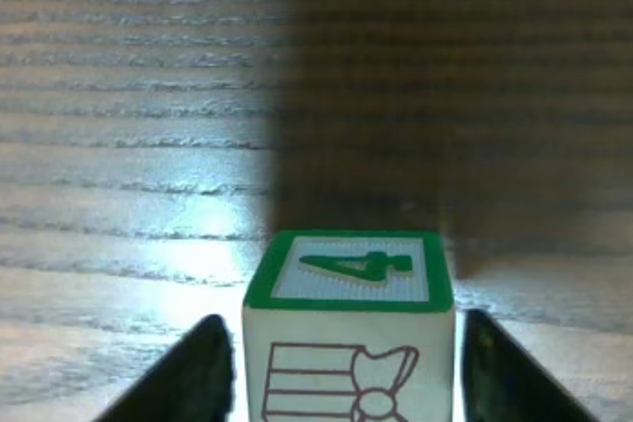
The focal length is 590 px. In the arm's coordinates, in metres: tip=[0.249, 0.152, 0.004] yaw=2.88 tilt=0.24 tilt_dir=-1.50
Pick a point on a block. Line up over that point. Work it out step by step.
Block: at (347, 302)
Spot straight below the gripper: (334, 364)
Error right in the picture ≈ 0.002 m
Error up in the picture ≈ 0.014 m
Picture right, in the arm's axes = (cos(yaw), sin(yaw)) = (cos(2.88), sin(2.88)) = (-0.966, 0.259)
Picture up, in the arm's axes = (-sin(yaw), cos(yaw)) = (-0.259, -0.966)
Move = error right * picture right + error up * picture up = 0.002 * (-0.966, 0.259) + 0.014 * (-0.259, -0.966) = (-0.006, -0.013) m
Goal = tip + move = (0.249, 0.152) + (-0.006, -0.013) = (0.243, 0.139) m
Distance to move = sqrt((-0.006)^2 + (-0.013)^2) = 0.014 m
Already lined up (within 0.02 m)? 0.014 < 0.02, so yes
